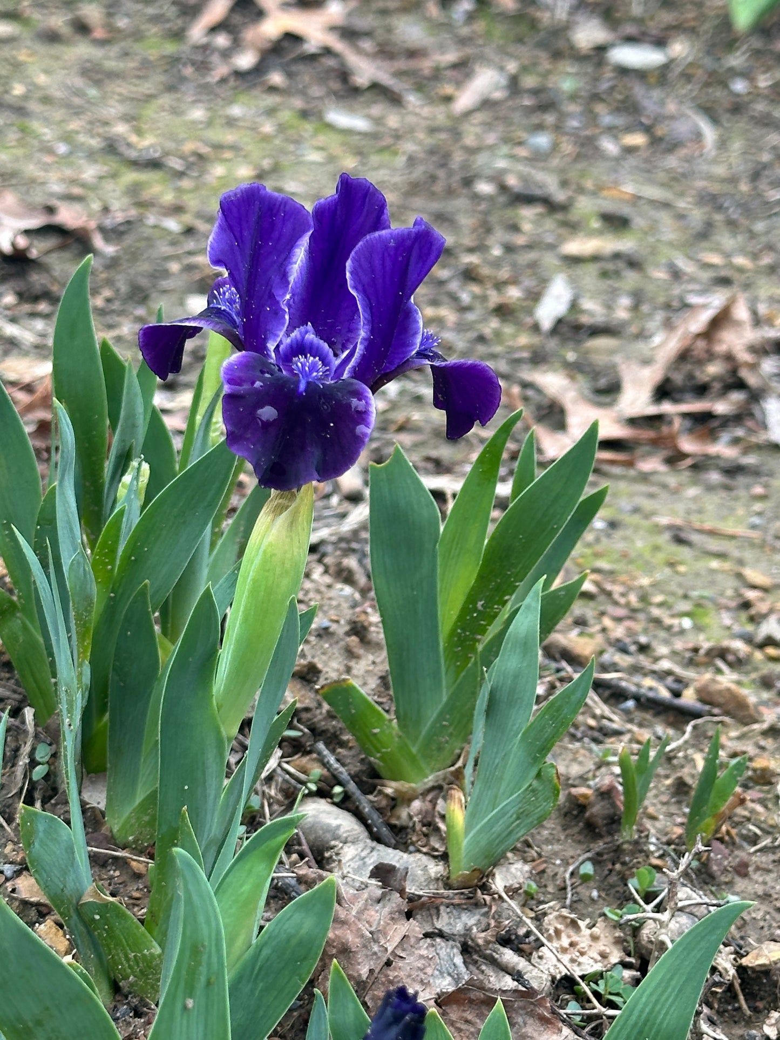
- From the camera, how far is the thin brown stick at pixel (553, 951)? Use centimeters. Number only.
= 31.7
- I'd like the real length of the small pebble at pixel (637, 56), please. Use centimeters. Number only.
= 2.8
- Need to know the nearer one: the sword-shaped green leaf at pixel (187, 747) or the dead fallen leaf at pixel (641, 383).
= sword-shaped green leaf
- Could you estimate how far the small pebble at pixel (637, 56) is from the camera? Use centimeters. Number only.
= 73.4
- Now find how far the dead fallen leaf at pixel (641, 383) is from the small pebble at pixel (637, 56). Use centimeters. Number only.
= 26.8
